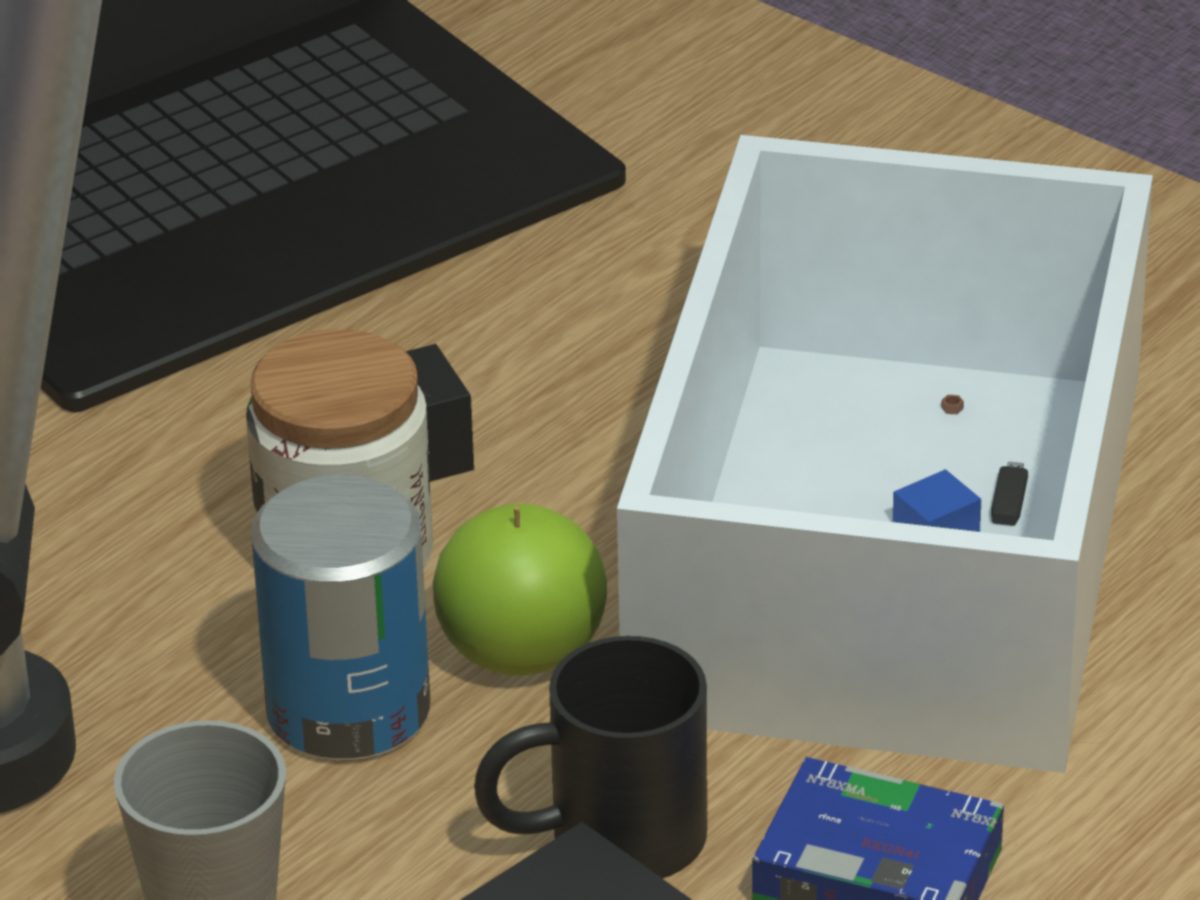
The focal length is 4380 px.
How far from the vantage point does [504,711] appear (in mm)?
1974

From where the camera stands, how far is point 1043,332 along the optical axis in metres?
2.148

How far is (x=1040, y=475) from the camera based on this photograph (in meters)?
2.101

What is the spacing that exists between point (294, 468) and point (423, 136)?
0.388 meters

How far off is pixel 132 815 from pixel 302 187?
1.906 ft

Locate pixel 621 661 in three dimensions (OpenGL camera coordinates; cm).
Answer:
(0.9, -9.1, -189.0)

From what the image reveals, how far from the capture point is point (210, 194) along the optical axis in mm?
2289

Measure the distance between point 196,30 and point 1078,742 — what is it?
0.714 meters

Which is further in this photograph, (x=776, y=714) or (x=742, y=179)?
(x=742, y=179)

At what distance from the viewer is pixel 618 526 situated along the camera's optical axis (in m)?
1.902

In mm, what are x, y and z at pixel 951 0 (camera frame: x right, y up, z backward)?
(330, 422, -4110)

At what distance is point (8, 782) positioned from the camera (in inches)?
75.27

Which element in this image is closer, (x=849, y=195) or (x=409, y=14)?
(x=849, y=195)

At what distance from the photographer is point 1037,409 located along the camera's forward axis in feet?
7.031

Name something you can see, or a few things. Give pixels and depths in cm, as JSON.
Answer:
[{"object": "plug", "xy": [1009, 494], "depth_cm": 207.7}, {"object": "laptop", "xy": [283, 176], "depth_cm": 230.3}]

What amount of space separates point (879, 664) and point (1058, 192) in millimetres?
298

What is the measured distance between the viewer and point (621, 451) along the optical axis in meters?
2.127

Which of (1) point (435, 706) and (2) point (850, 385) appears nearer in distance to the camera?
(1) point (435, 706)
